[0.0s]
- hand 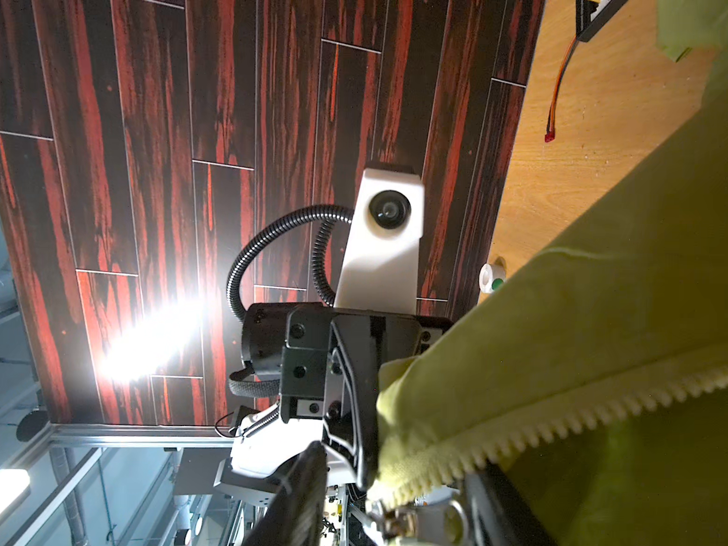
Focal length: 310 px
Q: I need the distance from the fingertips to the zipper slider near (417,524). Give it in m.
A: Approximately 0.020 m.
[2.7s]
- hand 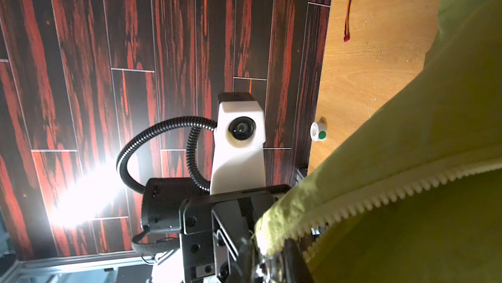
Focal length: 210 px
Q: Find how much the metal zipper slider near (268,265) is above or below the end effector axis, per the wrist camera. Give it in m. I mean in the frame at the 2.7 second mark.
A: About 0.004 m down.
